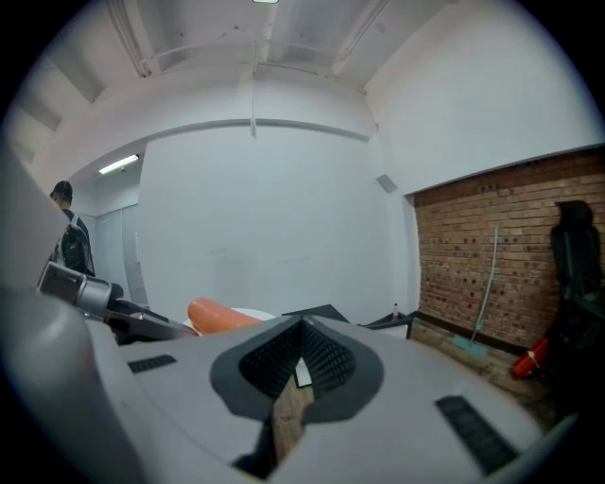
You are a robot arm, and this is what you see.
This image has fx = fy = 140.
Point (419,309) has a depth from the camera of 51.2 in.
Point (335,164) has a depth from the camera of 48.1 in.
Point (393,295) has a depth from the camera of 55.8 in.
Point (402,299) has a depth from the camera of 52.9 in.
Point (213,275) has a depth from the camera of 36.3 in.
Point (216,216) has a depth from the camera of 36.9 in.
